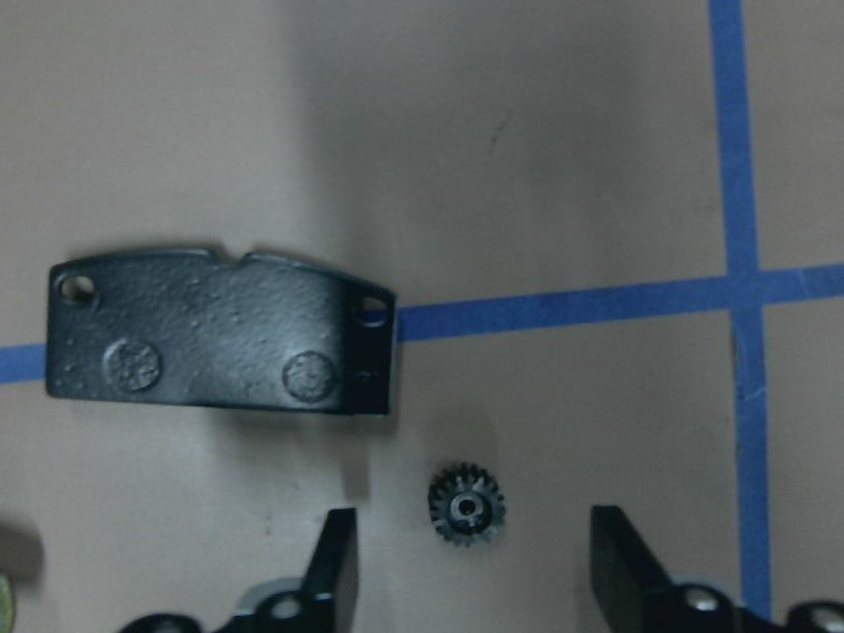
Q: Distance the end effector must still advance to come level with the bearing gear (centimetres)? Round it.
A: roughly 2 centimetres
